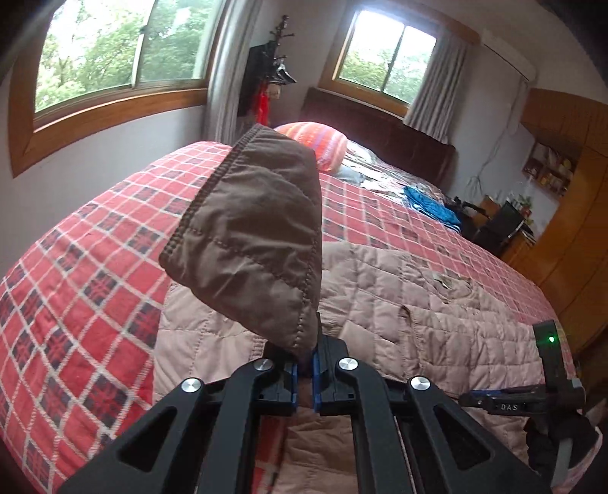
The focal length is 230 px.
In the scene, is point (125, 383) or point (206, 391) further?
point (125, 383)

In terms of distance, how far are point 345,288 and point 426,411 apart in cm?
25.0

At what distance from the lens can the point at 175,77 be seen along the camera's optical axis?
110.2cm

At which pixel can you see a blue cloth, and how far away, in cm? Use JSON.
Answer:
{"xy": [429, 207], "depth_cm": 151.8}

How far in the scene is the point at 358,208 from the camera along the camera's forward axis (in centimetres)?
51.8

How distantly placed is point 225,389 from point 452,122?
3003 mm

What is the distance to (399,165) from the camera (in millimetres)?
2377

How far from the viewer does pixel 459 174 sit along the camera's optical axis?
88.54 inches

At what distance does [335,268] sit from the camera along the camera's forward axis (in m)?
0.32

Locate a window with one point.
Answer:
(113, 57)

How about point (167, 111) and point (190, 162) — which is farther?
point (167, 111)

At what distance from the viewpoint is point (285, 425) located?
17.0cm

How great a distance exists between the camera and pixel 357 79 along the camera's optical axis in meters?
2.06

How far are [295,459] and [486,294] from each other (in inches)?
18.48

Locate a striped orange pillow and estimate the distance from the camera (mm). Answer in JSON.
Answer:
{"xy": [315, 141], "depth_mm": 1265}

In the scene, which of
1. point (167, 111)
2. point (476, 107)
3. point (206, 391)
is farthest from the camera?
point (476, 107)

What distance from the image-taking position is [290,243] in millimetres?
90

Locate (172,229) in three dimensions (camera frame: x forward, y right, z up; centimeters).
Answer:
(31.1, -19.6, 4.4)

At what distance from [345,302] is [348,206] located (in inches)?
11.68

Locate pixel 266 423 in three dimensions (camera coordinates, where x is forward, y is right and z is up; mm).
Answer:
(167, -33, -146)
